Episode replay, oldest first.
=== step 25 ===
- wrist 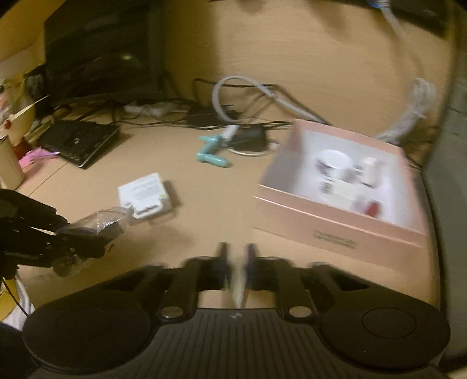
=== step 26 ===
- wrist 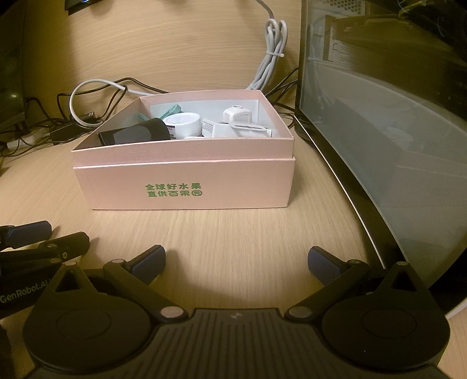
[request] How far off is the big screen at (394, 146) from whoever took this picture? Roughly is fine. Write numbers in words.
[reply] twelve centimetres
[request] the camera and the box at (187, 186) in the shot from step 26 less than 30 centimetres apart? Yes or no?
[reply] yes
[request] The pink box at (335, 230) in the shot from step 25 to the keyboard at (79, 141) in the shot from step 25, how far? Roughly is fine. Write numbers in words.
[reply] fifty-eight centimetres
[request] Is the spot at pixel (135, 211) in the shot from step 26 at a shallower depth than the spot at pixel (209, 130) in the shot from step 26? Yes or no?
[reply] yes
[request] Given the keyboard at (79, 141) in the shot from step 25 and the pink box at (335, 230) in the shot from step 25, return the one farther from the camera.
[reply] the keyboard
